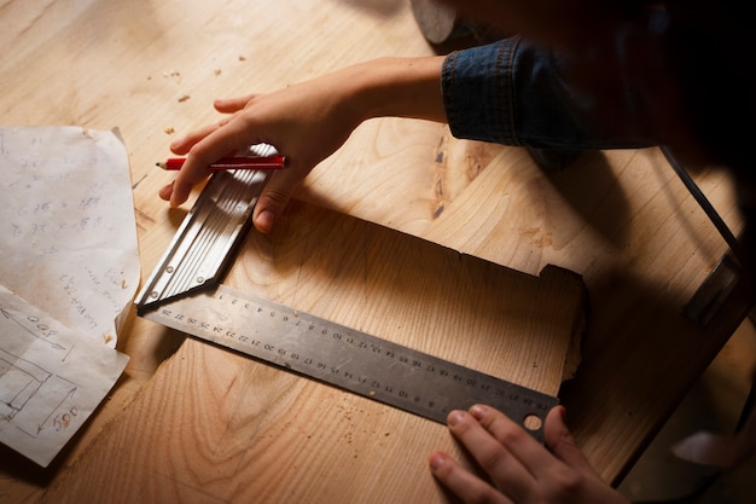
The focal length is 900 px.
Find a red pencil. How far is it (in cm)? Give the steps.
Pixel: (231, 163)
Opposite edges: (156, 164), (285, 162)
Size in the image = √((285 − 156)² + (164 − 162)²) = 129 px
True size ≈ 10.2 cm
Depth = focal length × true size / size in the image = 900 × 10.2 / 129 = 71.2 cm
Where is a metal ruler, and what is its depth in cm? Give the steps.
Pixel: (307, 334)
Opposite edges: (166, 254), (539, 439)
Size in the image = √((539 − 166)² + (439 − 254)²) = 416 px
True size ≈ 30.3 cm
Depth = focal length × true size / size in the image = 900 × 30.3 / 416 = 65.6 cm
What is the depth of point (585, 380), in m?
0.659
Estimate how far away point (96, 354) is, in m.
0.660
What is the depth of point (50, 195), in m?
0.727
